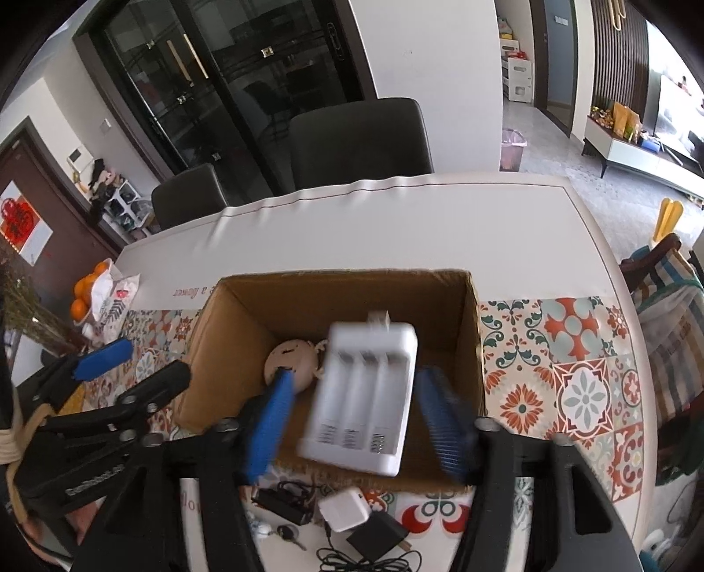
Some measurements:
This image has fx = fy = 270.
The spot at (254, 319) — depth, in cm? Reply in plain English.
30.3 centimetres or so.
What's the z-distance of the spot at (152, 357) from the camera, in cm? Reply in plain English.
Its depth is about 43.3 centimetres.
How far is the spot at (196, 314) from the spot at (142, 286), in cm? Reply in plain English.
About 31.9 centimetres apart.
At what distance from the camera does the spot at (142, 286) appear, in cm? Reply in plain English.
The camera is 57.9 centimetres from the spot at (142, 286).
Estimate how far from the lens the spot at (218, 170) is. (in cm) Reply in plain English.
It's roughly 160.9 centimetres from the lens.
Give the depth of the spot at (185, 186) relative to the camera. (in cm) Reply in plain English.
Roughly 64.8 centimetres from the viewpoint.
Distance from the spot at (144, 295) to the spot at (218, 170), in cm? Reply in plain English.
roughly 147.8 centimetres
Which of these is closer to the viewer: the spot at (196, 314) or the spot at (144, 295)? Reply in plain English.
Should be the spot at (196, 314).
